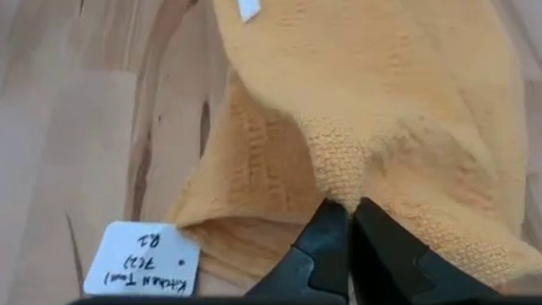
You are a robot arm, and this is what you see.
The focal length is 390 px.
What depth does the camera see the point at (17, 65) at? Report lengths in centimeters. Roughly 25.6 centimeters
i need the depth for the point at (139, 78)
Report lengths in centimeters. Roughly 26.0 centimeters
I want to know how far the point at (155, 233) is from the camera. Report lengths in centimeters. Roughly 20.8 centimeters
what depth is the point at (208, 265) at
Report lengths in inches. Roughly 8.0 inches
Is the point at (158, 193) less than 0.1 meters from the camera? No
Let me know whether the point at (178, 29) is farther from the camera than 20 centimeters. Yes
